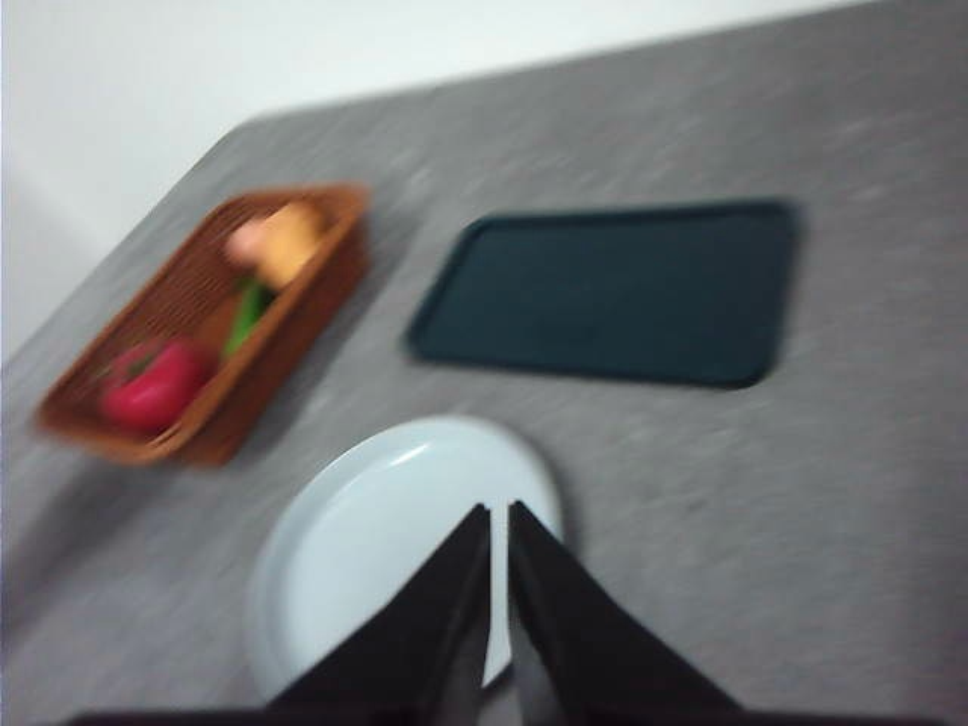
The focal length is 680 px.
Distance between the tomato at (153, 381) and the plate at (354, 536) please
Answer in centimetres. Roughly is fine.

That's roughly 21 cm.

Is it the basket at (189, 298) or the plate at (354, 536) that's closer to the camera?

Going with the plate.

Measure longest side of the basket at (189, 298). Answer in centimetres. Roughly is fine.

I'd put the basket at (189, 298) at 28 cm.

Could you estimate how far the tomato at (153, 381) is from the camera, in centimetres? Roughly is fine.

51 cm.

